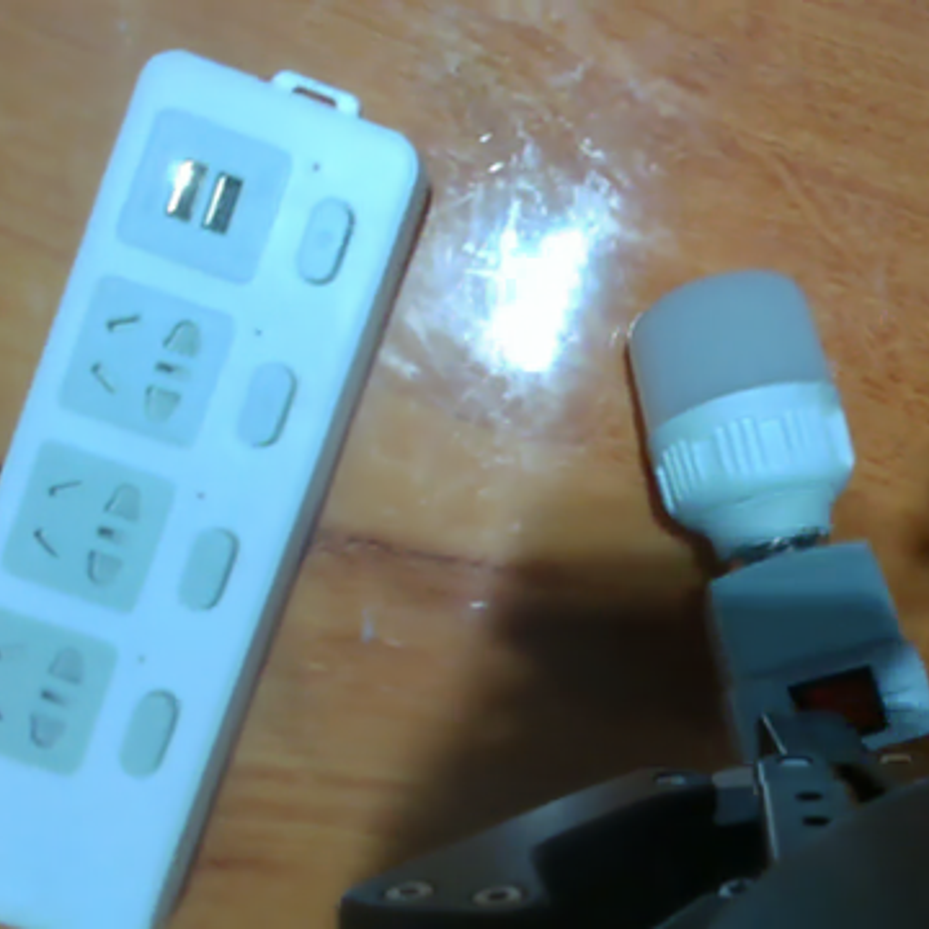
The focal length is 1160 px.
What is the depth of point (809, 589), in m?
0.261
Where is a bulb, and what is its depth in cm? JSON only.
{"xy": [739, 401], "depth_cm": 27.0}
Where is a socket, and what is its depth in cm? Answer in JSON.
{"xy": [81, 545], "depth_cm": 28.3}
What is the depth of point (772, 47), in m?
0.320
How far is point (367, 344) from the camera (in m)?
0.299
